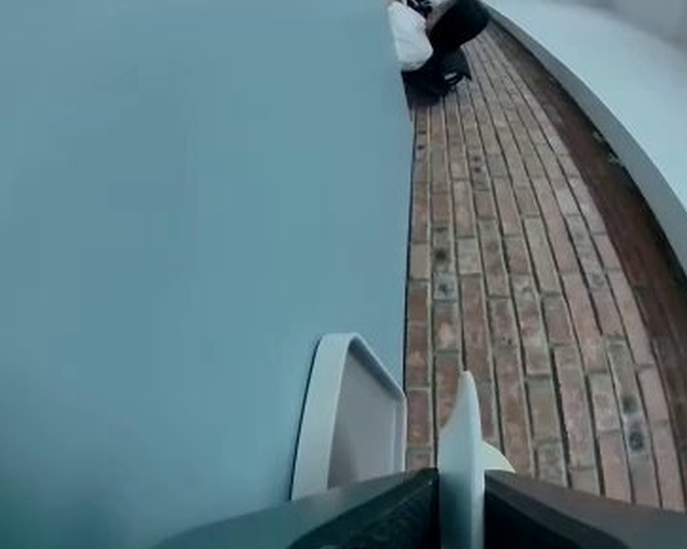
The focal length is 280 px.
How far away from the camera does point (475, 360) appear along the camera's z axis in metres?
0.486

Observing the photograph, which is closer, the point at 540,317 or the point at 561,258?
the point at 540,317

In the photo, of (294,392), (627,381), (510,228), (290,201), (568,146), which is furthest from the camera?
(568,146)

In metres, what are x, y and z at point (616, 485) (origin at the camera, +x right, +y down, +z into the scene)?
(0.436, 0.352, 0.247)

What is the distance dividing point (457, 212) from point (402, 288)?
0.940 ft

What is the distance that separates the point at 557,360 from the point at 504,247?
12.05 inches

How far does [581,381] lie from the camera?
1.238 feet

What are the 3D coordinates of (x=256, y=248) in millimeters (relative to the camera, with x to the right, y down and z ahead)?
(-59, -18, 204)

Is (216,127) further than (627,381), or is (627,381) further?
(627,381)

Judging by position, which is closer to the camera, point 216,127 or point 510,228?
point 216,127

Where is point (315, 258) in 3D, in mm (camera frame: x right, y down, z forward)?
(-27, -15, 281)

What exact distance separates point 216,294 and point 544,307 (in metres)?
0.584

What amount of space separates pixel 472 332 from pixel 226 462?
1.645 ft

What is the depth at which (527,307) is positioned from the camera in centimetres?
50.7

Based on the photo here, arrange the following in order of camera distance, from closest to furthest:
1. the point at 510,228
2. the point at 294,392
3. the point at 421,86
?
the point at 294,392, the point at 510,228, the point at 421,86

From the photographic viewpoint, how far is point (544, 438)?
0.353m

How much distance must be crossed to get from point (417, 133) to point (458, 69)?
424 millimetres

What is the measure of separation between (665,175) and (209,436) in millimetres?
950

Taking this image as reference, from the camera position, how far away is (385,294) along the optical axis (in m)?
0.491

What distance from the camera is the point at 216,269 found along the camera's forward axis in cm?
16.9

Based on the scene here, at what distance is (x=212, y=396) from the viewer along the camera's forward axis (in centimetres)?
14.8

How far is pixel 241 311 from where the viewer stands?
18.2 centimetres

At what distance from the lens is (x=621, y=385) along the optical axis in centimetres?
33.7
